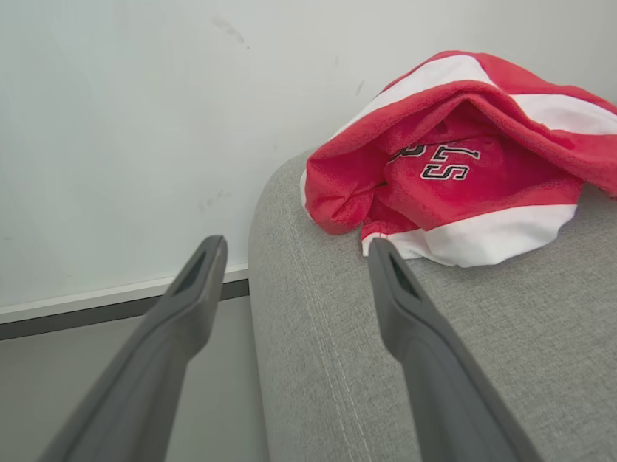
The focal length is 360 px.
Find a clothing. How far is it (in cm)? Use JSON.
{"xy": [462, 160], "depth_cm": 19.8}
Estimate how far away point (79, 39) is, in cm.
38.6
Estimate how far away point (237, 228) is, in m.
0.57
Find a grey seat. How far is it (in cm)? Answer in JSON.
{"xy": [616, 326], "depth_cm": 15.7}
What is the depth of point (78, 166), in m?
0.47
